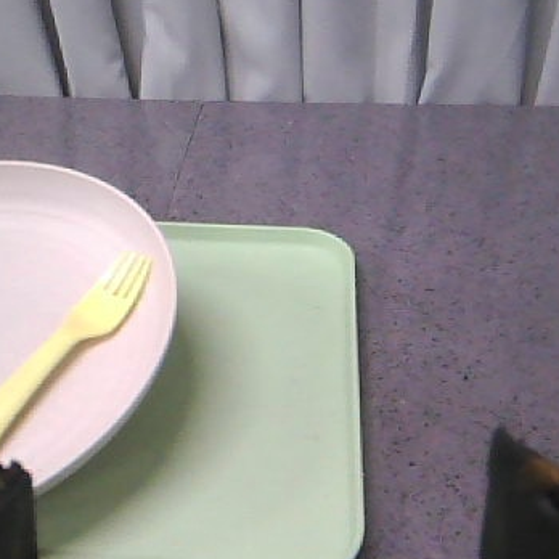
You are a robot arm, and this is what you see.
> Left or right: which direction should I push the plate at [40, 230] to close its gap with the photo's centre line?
right
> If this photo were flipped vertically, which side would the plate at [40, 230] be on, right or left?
left
